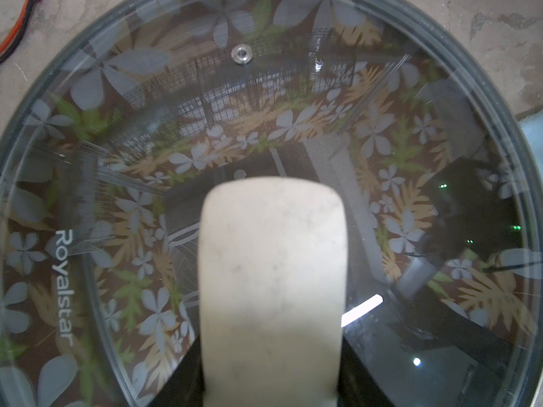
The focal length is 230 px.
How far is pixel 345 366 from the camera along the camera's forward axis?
0.073 metres

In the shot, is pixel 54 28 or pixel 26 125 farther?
pixel 54 28

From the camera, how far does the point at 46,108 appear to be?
127mm

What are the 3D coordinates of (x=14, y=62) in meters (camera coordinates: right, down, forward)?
(-0.252, -0.129, 0.222)

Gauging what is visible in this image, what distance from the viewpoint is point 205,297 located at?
6.3 cm

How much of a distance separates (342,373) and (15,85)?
1.142 feet

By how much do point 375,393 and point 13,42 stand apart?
1.227ft

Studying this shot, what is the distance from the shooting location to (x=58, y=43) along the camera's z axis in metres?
0.223

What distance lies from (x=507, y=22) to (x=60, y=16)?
45.0cm

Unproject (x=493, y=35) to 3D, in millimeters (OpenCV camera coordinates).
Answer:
(226, -160, 226)

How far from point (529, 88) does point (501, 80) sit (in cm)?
2.9

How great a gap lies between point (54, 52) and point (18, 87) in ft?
0.154

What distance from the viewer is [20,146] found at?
12.6cm

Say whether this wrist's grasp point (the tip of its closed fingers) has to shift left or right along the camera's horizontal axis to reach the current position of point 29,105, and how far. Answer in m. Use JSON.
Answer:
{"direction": "left", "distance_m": 0.132}

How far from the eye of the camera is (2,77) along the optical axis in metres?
0.221

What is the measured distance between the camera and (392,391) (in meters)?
0.194

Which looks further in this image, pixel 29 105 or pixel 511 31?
pixel 511 31

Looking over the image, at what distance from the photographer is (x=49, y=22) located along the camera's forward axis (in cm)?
22.4

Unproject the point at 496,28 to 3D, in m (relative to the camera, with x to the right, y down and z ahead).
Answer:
(0.229, -0.166, 0.226)

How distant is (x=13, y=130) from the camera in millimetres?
123

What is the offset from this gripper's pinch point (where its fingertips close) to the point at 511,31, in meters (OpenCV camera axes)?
(0.243, -0.212, 0.130)

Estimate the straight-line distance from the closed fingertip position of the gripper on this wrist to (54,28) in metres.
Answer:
0.328

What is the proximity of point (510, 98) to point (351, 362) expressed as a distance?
0.300 m
